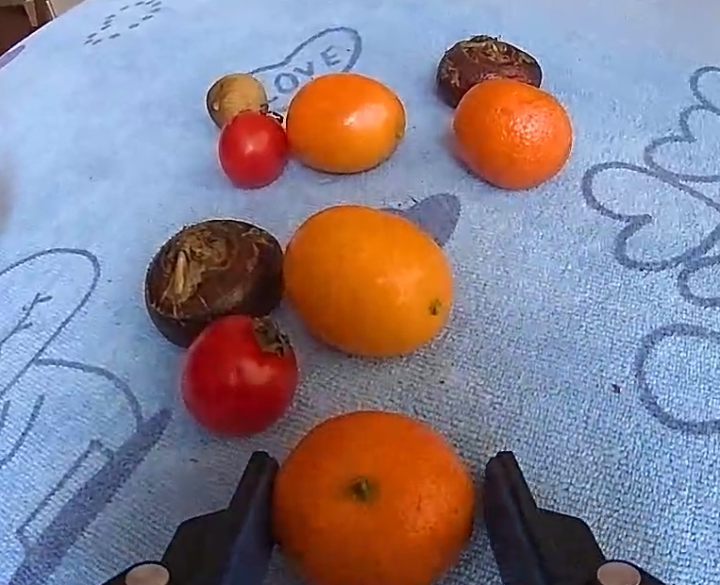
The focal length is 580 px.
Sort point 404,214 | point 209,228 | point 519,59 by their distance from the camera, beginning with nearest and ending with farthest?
1. point 209,228
2. point 404,214
3. point 519,59

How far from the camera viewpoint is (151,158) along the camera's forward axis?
0.775ft

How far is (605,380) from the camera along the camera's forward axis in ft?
0.445

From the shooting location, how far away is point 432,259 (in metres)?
0.137

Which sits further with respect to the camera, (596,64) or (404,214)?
(596,64)

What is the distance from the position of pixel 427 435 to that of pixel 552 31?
0.766 ft

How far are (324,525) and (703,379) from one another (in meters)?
0.102

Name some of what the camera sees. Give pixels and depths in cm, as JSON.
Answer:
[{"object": "small brown fruit", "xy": [233, 96], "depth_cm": 22.5}, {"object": "mandarin", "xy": [374, 508], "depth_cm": 9.5}, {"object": "tomato", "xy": [238, 375], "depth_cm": 13.0}, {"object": "dark brown fruit", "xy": [215, 280], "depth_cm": 15.3}, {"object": "larger orange", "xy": [368, 280], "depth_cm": 13.3}]

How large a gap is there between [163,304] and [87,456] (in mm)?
48

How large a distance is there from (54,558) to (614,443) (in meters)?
0.141

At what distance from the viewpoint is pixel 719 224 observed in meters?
0.162

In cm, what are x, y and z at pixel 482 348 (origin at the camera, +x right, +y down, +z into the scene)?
(3.2, 1.4, 14.8)

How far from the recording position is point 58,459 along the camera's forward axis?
14.2cm

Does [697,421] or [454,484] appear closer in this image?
[454,484]

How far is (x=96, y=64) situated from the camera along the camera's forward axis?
0.317 meters

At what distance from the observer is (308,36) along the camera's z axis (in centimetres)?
28.9

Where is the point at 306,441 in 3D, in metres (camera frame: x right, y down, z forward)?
(-0.010, 0.029, 0.109)

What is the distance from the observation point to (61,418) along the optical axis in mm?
152
